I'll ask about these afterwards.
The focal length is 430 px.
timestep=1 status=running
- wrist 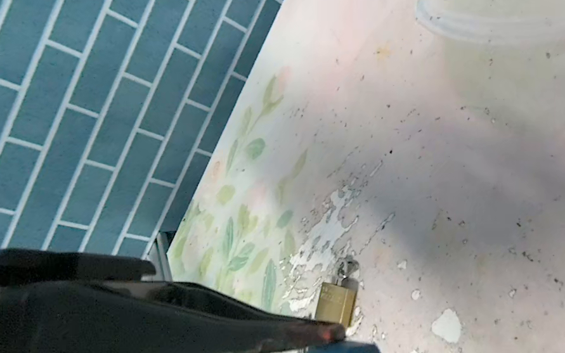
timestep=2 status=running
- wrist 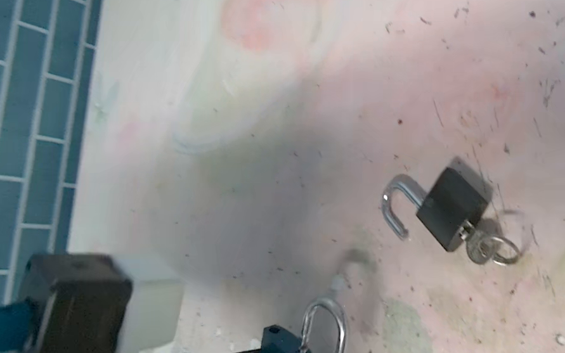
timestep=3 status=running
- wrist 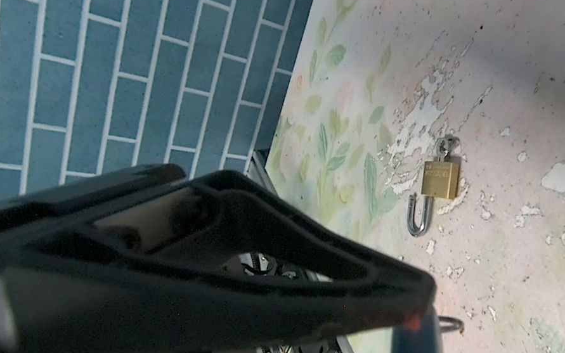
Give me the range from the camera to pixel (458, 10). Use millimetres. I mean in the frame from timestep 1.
Pixel (458, 10) sits about 300 mm away.
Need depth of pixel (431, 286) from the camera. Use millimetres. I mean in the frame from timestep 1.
Pixel (431, 286) sits about 253 mm away.
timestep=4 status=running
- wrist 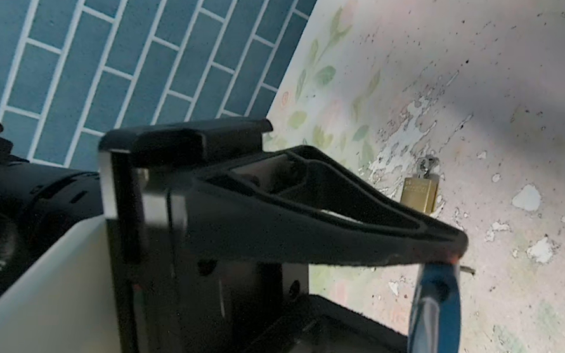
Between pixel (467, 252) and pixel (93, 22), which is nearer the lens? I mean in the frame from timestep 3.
Pretty sure it's pixel (467, 252).
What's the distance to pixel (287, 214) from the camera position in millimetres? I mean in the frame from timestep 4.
Approximately 123 mm.
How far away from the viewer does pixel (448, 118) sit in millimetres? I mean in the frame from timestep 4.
344 mm, roughly.
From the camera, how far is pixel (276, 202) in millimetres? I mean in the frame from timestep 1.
Looks like 462 mm.
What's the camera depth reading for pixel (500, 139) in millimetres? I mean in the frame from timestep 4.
Roughly 289 mm.
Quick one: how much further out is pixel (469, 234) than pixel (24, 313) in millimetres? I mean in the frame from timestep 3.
194 mm behind.
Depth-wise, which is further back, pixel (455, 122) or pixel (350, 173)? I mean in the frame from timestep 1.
I think pixel (350, 173).
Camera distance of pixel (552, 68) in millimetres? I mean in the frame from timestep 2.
It's about 180 mm away.
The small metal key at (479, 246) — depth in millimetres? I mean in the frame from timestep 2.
Somewhere near 199 mm.
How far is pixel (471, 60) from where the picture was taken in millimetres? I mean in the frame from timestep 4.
Somewhere near 335 mm.
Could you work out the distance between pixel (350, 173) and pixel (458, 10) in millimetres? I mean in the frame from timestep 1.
About 150 mm.
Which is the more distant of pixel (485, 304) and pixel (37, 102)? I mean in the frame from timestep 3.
That's pixel (37, 102).
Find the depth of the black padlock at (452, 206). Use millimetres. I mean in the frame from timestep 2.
204 mm.
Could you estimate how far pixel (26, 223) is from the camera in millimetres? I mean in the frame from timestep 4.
It's about 191 mm away.
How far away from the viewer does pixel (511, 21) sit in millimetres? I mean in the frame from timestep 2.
Estimated at 201 mm.
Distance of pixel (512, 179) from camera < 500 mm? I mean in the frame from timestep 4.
Yes.
